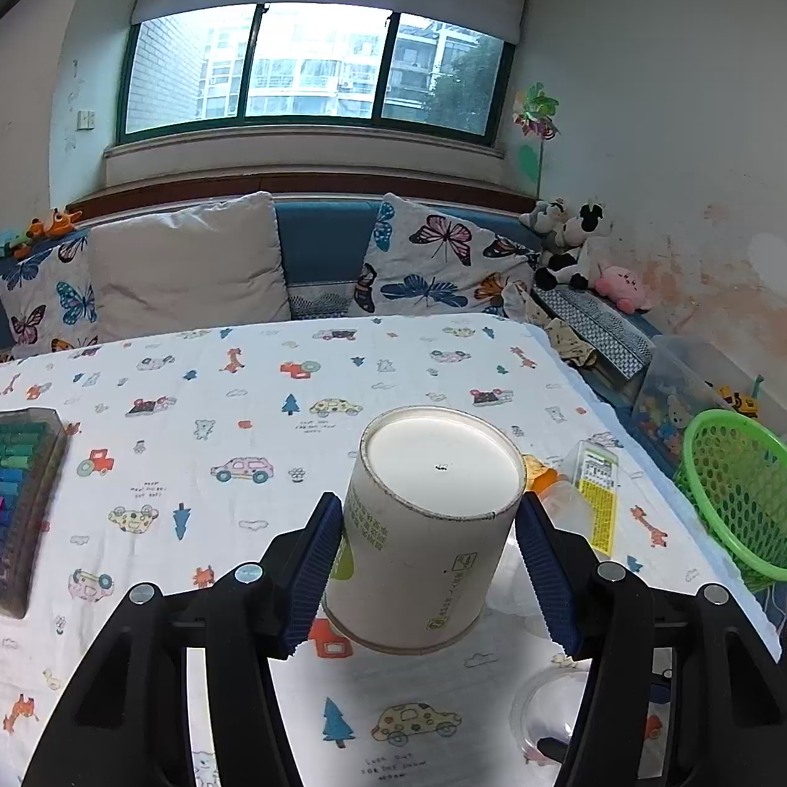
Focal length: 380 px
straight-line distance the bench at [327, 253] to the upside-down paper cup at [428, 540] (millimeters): 1146
